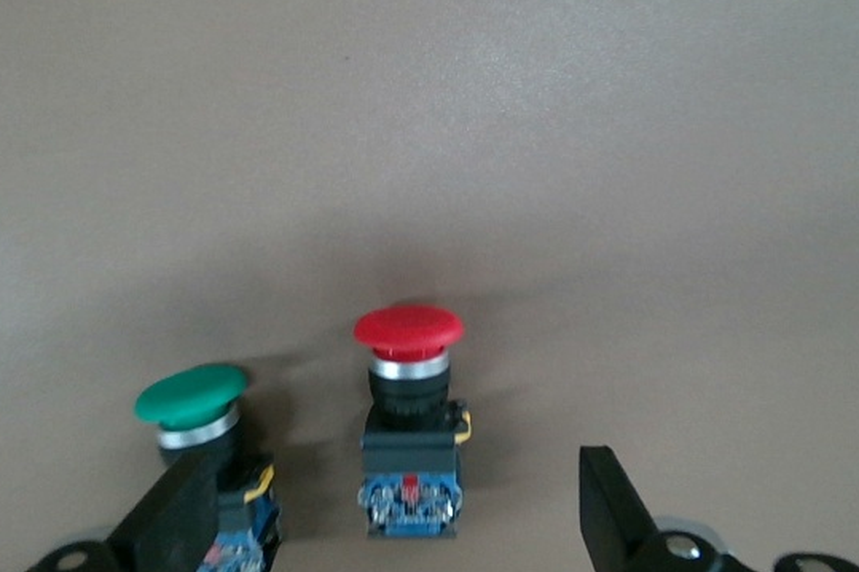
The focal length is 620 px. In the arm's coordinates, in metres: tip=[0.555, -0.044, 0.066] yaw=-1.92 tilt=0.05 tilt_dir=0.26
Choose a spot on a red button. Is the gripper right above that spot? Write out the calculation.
Red button: pixel (408, 416)
Spot straight below the gripper: (410, 396)
Gap right in the picture ≈ 0.000 m
Gap up in the picture ≈ -0.008 m
Picture right, in the arm's axes = (cos(yaw), sin(yaw)) = (cos(-1.92), sin(-1.92)) = (-0.342, -0.940)
Picture up, in the arm's axes = (-sin(yaw), cos(yaw)) = (0.940, -0.342)
Move = gap right × picture right + gap up × picture up = 0.000 × (-0.342, -0.940) + (-0.008) × (0.940, -0.342) = (-0.008, 0.003) m
Goal = tip + move = (0.555, -0.044) + (-0.008, 0.003) = (0.547, -0.041) m
Length of the move = √((-0.008)² + 0.003²) = 0.009 m
Lined up (within 0.02 m)? 0.009 < 0.02, so yes
